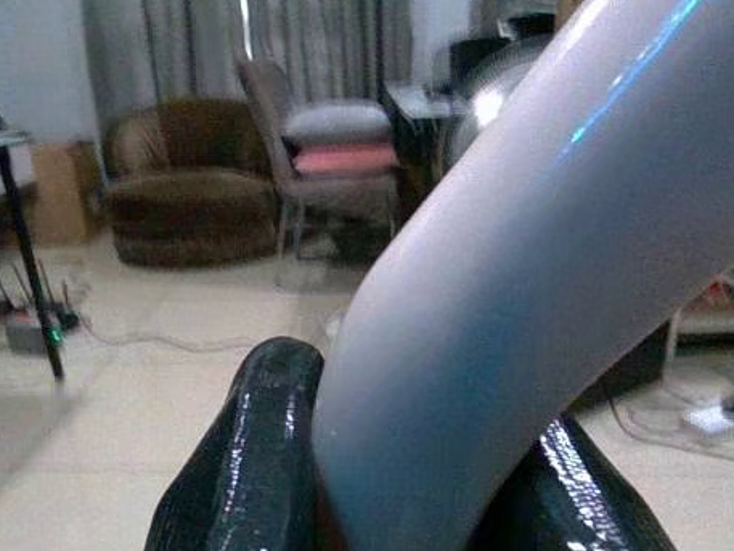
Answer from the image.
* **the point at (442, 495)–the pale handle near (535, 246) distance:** 1 inch
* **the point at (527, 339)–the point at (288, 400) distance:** 1 inch
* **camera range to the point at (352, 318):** 3 inches
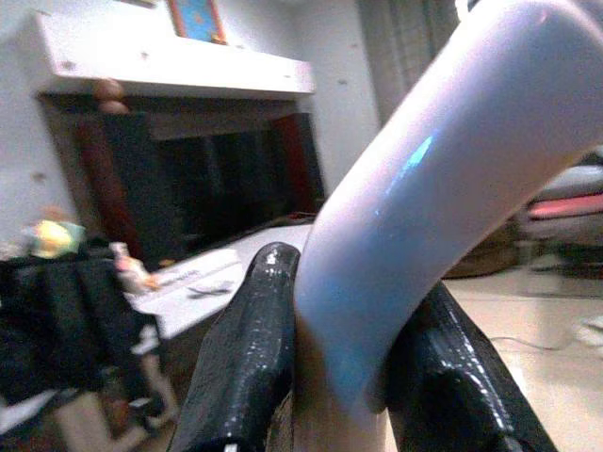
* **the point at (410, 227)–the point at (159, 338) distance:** 35 inches
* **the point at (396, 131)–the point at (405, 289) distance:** 1 inch
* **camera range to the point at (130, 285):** 33 inches
